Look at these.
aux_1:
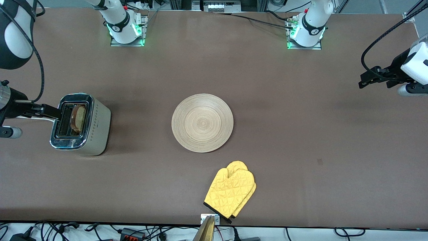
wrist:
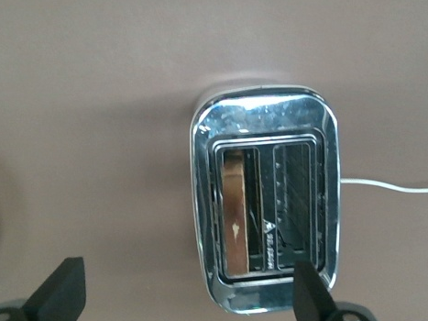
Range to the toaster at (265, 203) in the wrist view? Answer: Approx. 0.377 m
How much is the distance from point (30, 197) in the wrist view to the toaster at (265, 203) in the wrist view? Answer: Approx. 0.380 m
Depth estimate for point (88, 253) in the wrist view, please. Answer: Approx. 0.578 m
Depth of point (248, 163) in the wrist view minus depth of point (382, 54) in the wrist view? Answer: Approx. -0.143 m
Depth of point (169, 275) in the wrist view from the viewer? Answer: Approx. 0.593 m
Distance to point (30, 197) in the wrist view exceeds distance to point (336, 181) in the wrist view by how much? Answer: Approx. 0.178 m
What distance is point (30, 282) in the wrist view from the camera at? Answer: Approx. 0.587 m
